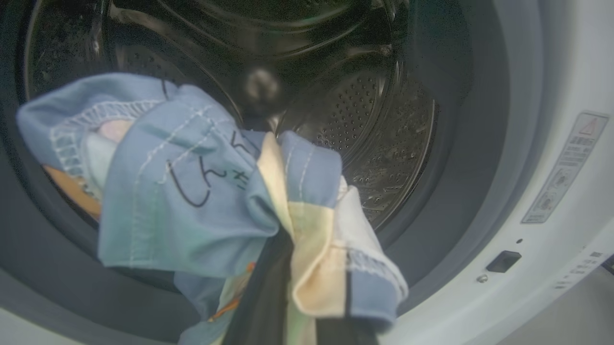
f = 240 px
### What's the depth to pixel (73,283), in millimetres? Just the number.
155

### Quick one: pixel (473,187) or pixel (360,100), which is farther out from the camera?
pixel (360,100)

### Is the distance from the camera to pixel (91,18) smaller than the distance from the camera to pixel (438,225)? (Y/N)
N

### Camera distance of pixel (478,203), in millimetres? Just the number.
143

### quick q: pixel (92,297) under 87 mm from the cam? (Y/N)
N

